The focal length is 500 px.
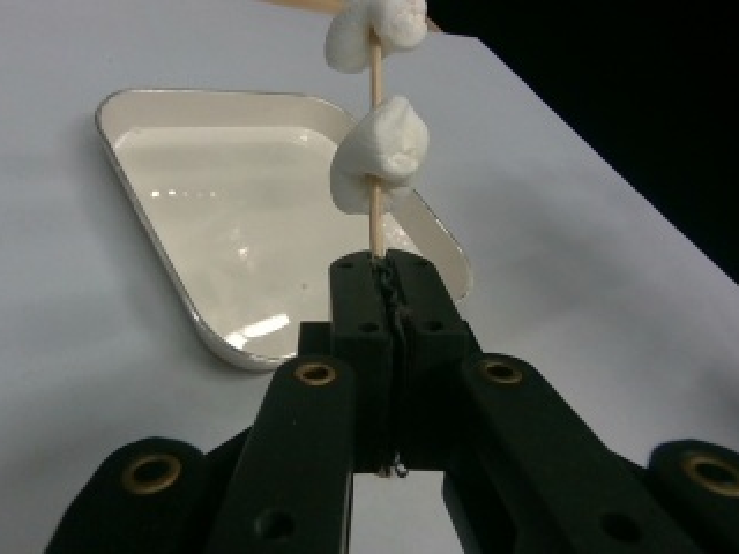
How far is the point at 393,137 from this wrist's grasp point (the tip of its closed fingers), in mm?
52

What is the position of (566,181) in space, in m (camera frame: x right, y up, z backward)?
(0.170, 0.083, -0.448)

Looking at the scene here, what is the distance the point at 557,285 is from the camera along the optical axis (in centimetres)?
32.9

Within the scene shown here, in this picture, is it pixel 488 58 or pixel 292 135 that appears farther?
pixel 488 58

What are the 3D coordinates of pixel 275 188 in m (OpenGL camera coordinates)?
(-0.048, 0.045, -0.252)

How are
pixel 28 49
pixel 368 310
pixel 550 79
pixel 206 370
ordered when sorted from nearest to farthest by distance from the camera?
pixel 368 310
pixel 206 370
pixel 28 49
pixel 550 79

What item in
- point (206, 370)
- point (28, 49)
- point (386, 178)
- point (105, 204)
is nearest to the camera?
point (386, 178)

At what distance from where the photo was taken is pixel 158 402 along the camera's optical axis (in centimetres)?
15.9

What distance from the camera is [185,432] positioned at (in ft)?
0.519

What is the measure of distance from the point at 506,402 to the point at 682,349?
1.136 ft

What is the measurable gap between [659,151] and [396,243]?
0.692m

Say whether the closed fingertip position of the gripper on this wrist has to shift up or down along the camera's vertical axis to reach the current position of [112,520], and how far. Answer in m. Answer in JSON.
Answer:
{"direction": "down", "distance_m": 0.017}

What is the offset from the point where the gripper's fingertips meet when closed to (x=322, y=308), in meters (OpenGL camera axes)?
(-0.021, -0.006, -0.103)

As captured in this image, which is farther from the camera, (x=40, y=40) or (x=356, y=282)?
(x=40, y=40)

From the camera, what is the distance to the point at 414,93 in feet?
1.351

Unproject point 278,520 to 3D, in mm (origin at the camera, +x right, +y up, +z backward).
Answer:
(-9, -24, -49)

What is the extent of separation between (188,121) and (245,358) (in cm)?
14.1

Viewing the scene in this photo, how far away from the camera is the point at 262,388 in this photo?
182mm

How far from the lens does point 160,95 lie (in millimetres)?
230

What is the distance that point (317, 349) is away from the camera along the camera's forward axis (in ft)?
0.292

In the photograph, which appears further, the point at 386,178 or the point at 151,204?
the point at 151,204

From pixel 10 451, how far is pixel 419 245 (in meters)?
0.203

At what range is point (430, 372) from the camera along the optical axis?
0.081 m

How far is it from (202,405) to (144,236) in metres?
0.076

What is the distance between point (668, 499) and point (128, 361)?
0.156 m

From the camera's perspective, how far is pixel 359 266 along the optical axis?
0.374 ft

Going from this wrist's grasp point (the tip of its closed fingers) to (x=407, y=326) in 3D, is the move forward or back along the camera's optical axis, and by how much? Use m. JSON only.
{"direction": "back", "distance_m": 0.029}
